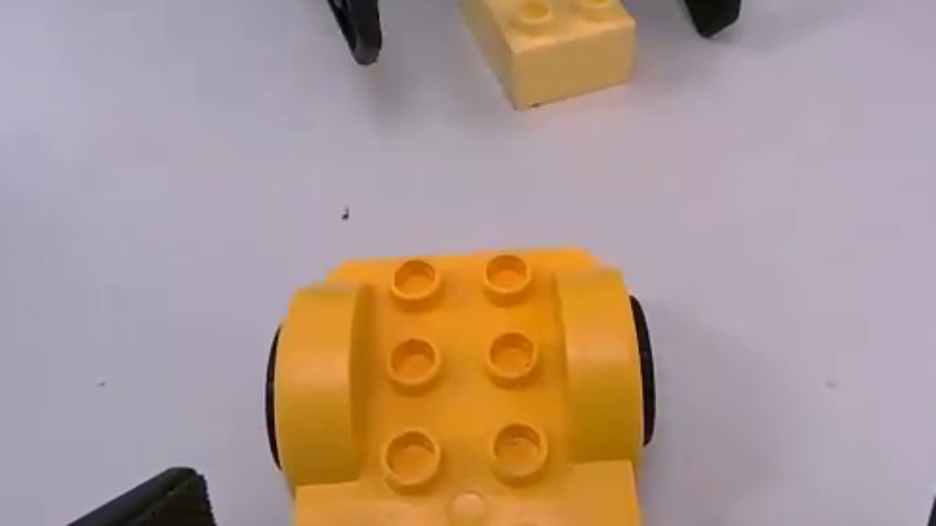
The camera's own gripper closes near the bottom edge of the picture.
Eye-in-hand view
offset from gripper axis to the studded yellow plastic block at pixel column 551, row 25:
4 mm to the left; 39 mm up
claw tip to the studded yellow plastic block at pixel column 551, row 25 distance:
123 mm
